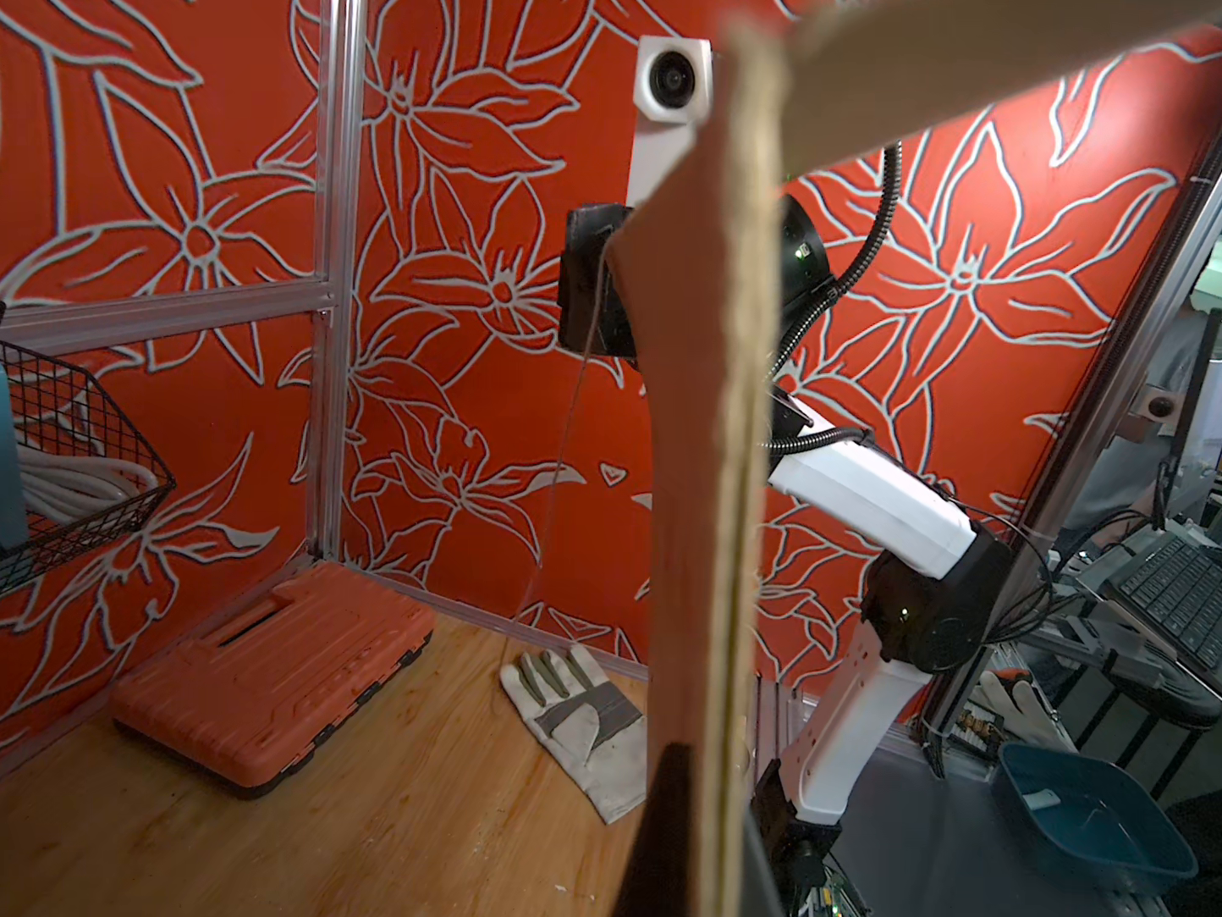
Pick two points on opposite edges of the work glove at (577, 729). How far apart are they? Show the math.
Physical size: about 12.2 cm
Endpoints: (550, 752), (621, 693)
Size in pixels = sqrt((621 - 550)^2 + (752 - 693)^2) = 92 px
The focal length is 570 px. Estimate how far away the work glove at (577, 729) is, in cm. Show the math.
Depth = focal length * physical size / size in pixels = 570 * 12.2 / 92 = 75.6 cm
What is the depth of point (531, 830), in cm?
62.1
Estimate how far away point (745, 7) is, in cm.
64.3
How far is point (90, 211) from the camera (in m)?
0.503
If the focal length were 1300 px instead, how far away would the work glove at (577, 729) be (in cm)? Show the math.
Depth = focal length * physical size / size in pixels = 1300 * 12.2 / 92 = 172.4 cm
